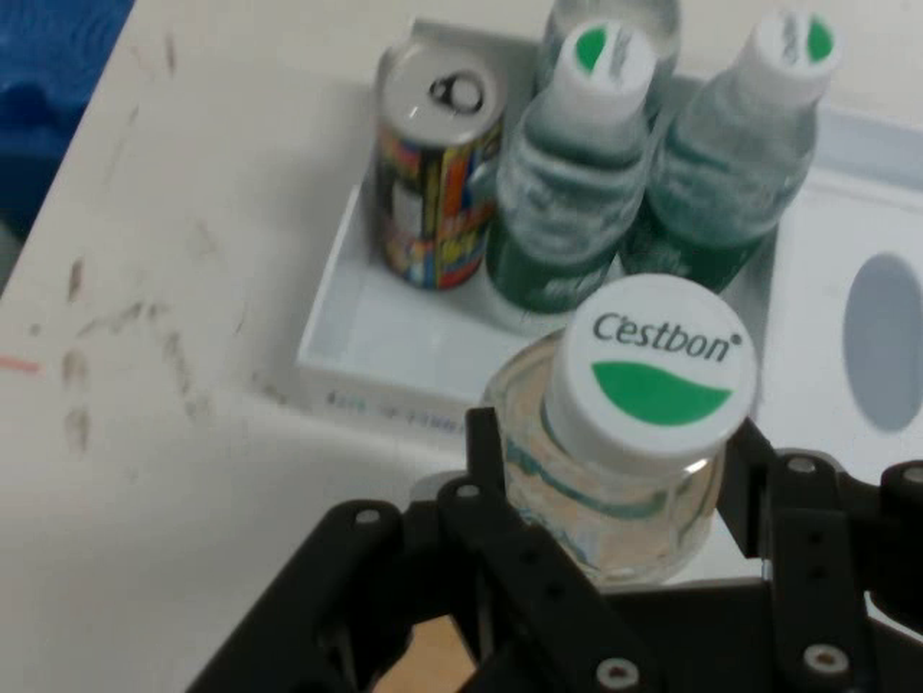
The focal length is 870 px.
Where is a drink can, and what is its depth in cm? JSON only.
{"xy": [440, 94], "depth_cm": 35.2}
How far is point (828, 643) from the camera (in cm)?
9.6
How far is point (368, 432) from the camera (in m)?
0.445
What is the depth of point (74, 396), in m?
0.447
